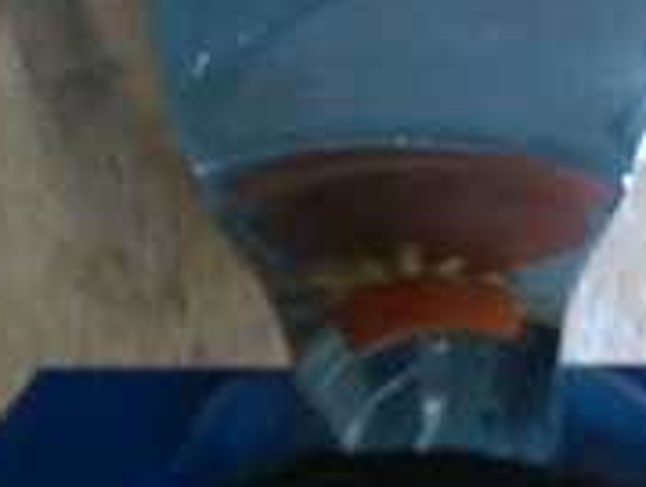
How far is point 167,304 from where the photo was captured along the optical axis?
0.15 meters

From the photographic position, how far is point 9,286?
146 millimetres

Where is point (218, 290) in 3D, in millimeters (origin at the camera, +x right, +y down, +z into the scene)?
(-15, 6, 149)

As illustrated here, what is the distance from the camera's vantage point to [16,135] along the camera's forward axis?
147 mm

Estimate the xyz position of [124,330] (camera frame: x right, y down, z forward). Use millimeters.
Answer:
(-27, 11, 147)

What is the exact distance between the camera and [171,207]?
149 mm

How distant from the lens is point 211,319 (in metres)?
0.15

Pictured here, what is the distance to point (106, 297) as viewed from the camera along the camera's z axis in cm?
14.7

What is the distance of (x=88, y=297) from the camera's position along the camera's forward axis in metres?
0.15

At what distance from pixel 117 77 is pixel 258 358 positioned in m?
0.04

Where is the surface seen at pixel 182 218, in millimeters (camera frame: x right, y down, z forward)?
(-20, -4, 149)

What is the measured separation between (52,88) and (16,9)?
0.01 m

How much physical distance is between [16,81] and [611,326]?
9.0 cm

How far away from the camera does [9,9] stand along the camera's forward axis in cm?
14.8

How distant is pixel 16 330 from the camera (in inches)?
5.75
